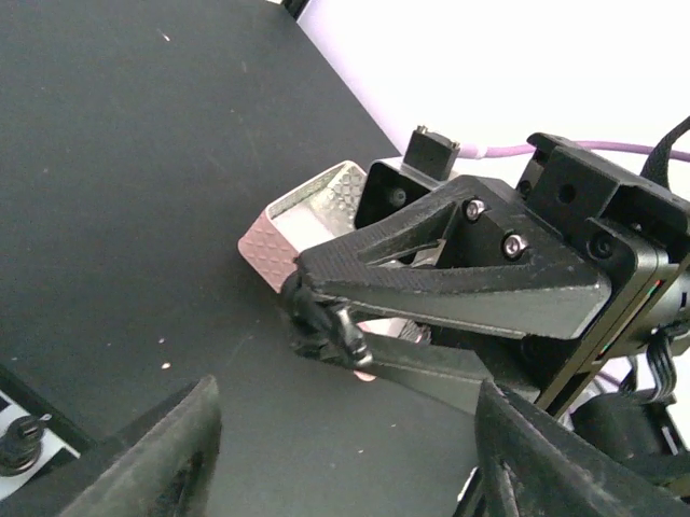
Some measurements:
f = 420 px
How far away does the surface at (377, 497) sit from the point where this was shot in metres? Round it.
0.31

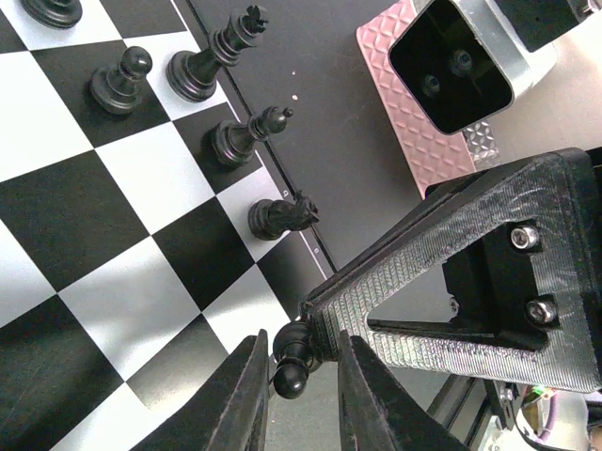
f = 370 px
How far away does the surface at (151, 422) sit from the point where this was shot in metres? Round it.
0.11

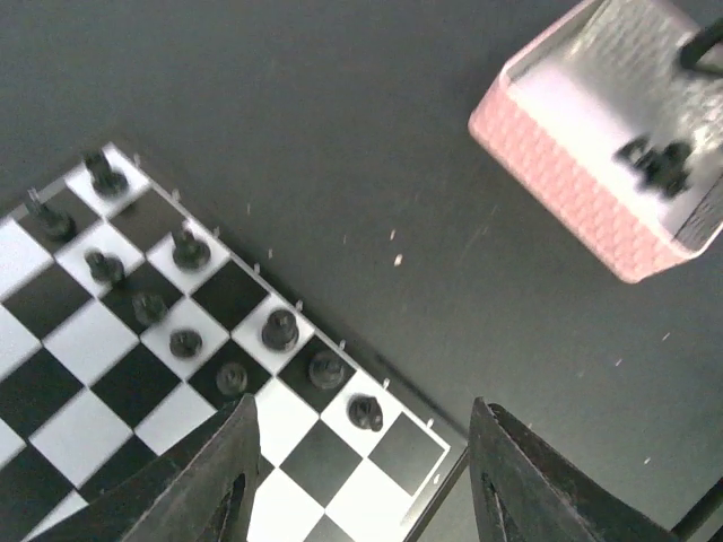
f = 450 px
How far away does the surface at (316, 382) sit from the point where this was shot in metres? Round it.
0.23

